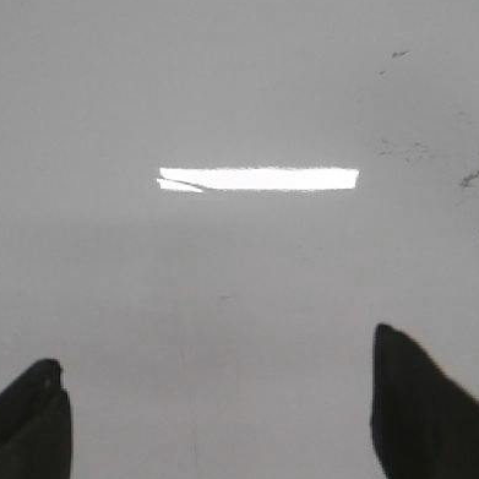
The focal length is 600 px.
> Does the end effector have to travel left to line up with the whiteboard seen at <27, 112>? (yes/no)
yes
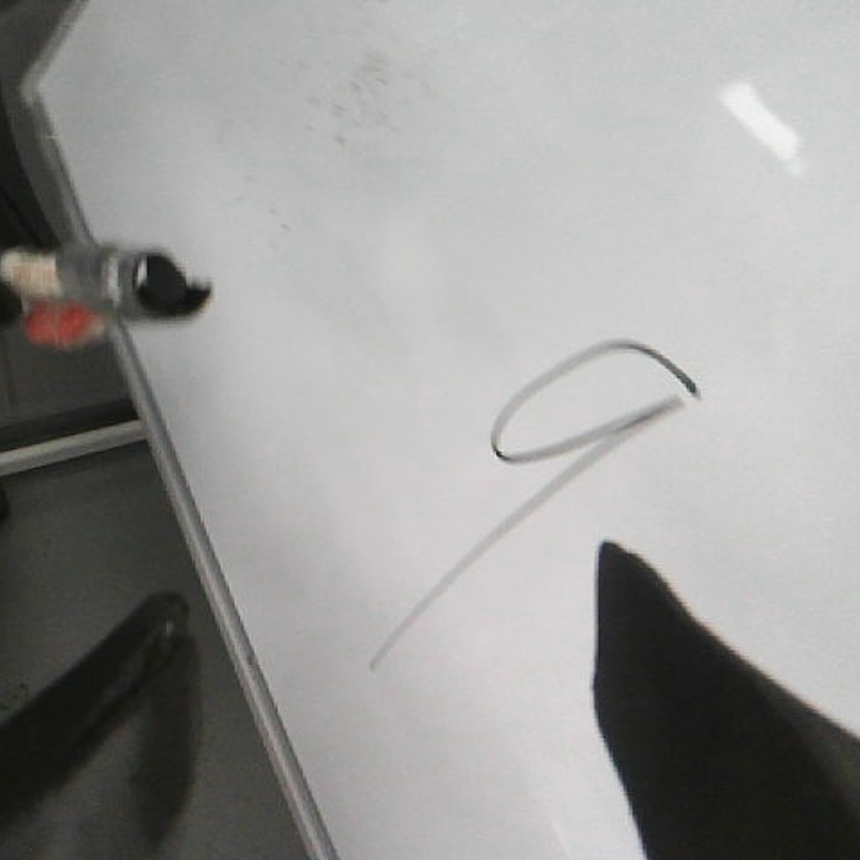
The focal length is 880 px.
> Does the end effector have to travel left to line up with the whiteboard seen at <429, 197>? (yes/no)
no
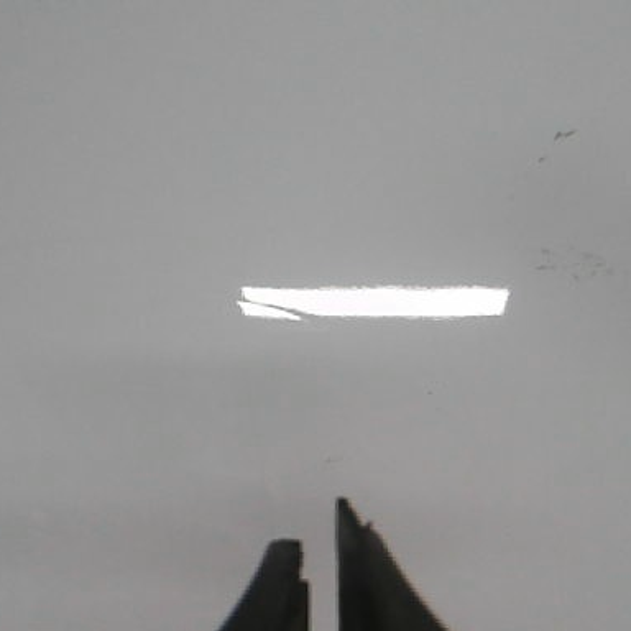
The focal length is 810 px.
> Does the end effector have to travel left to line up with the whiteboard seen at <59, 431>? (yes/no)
yes
